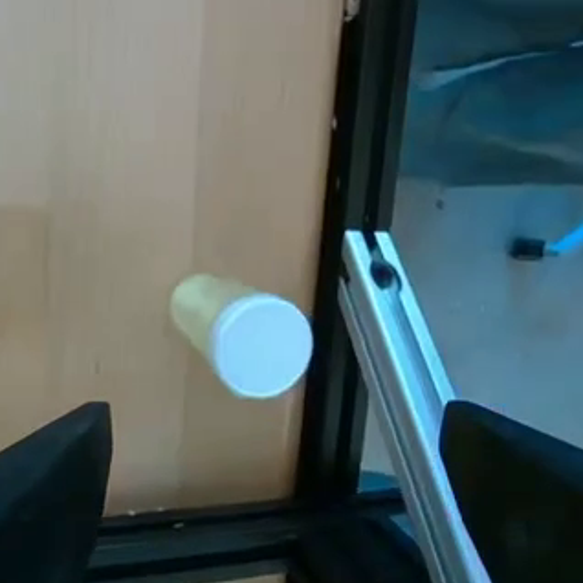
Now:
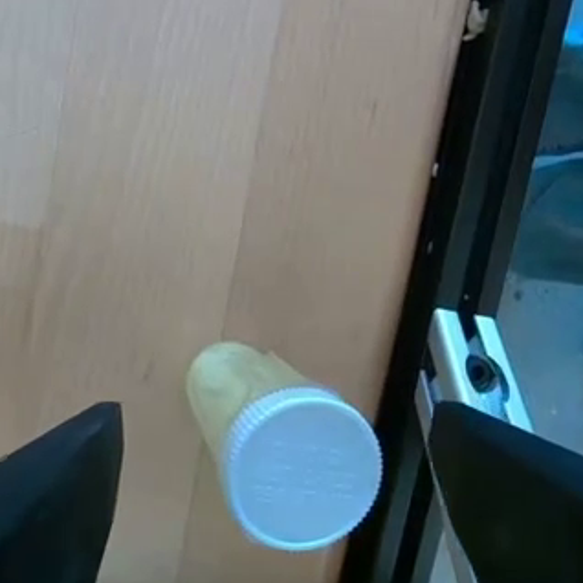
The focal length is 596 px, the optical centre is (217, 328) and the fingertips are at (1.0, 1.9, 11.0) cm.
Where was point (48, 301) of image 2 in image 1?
[60, 262]
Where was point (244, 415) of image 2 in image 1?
[217, 322]
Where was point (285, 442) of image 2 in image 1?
[248, 330]
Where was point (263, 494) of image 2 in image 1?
[239, 364]
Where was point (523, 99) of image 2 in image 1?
[392, 64]
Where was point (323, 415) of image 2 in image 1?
[270, 310]
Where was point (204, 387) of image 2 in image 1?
[185, 310]
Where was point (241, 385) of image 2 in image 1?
[211, 304]
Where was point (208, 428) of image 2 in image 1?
[192, 335]
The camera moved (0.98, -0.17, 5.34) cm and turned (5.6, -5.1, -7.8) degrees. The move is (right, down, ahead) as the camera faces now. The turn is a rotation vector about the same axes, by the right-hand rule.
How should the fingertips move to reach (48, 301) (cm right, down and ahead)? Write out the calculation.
Match in image 1: (60, 262)
Lens distortion: small
Corrected for the turn = (60, 262) rotated by (-5.6, 5.1, 7.8) degrees = (123, 304)
Disparity in x = 123 − 48 = 75 px
Pixels from centre = 123 − 217 = -94 px
Depth = (focal length × move right − pixels from centre × move ahead) ÷ disparity = (596 × 0.98 − (-94) × 5.34) ÷ 75 = (584.08 − (-501.96)) ÷ 75 = 1086.04 ÷ 75 = 14.5 cm
Right of the camera = (x − centre x) × depth ÷ focal length = (48 − 217) × 14.5 ÷ 596 = -4.1 cm
Down from the camera = (y − centre y) × depth ÷ focal length = (301 − 328) × 14.5 ÷ 596 = -0.7 cm
Offset = (right, down, depth) − fingertips = (-4.1, -0.7, 14.5) − (1.0, 1.9, 11.0) = (-5.1, -2.6, 3.5) cm
Between the fingers? no
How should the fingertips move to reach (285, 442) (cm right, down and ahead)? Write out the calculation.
Match in image 1: (248, 330)
Lens distortion: small
Corrected for the turn = (248, 330) rotated by (-5.6, 5.1, 7.8) degrees = (297, 396)
Disparity in y = 396 − 442 = -46 px
Pixels from centre = 396 − 328 = 68 px
Depth = (focal length × move down − pixels from centre × move ahead) ÷ disparity = (596 × (-0.17) − 68 × 5.34) ÷ (-46) = (-101.32 − 363.12) ÷ (-46) = -464.44 ÷ (-46) = 10.1 cm
Right of the camera = (x − centre x) × depth ÷ focal length = (285 − 217) × 10.1 ÷ 596 = 1.2 cm
Down from the camera = (y − centre y) × depth ÷ focal length = (442 − 328) × 10.1 ÷ 596 = 1.9 cm
Offset = (right, down, depth) − fingertips = (1.2, 1.9, 10.1) − (1.0, 1.9, 11.0) = (0.2, 0.0, -0.9) cm
Between the fingers? yes
